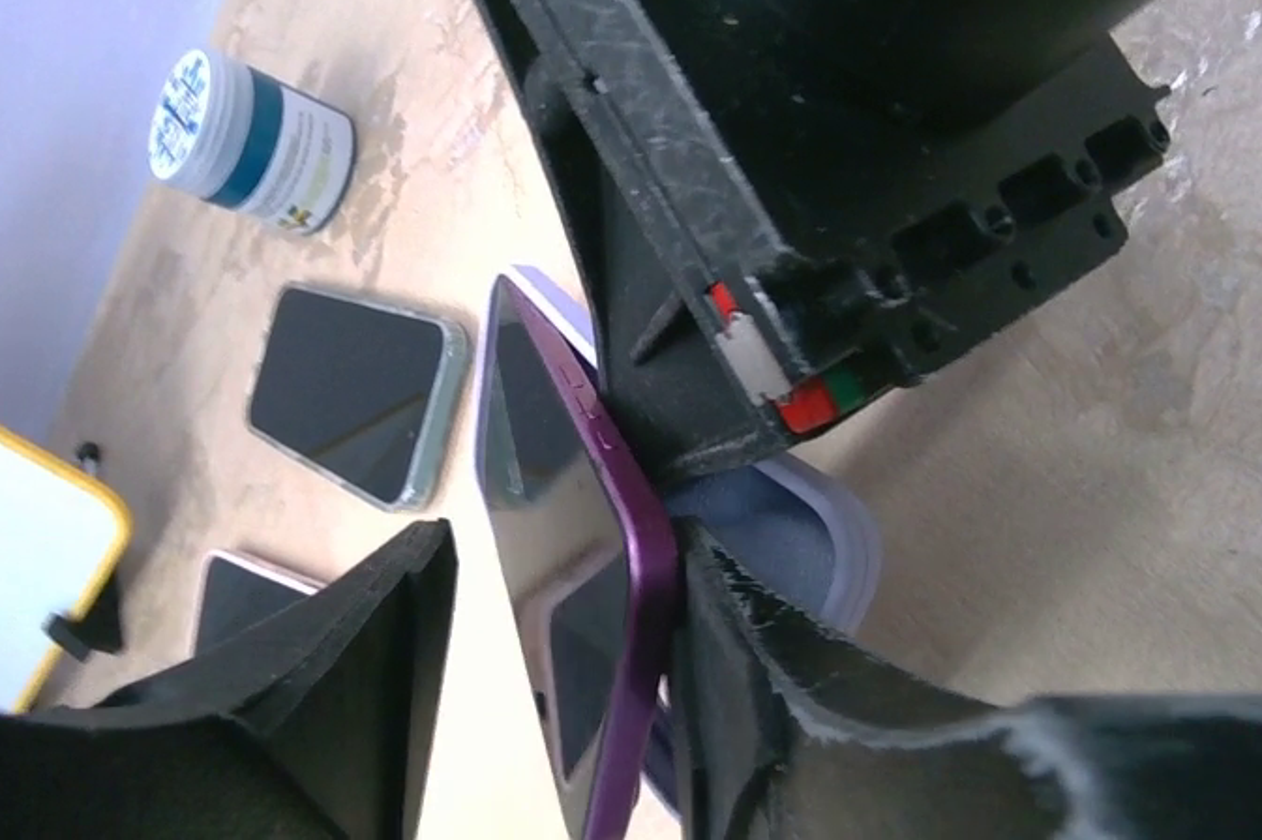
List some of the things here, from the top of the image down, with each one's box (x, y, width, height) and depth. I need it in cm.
1. white plastic jar: [148, 49, 206, 185], 33.7 cm
2. black smartphone: [248, 287, 219, 223], 32.0 cm

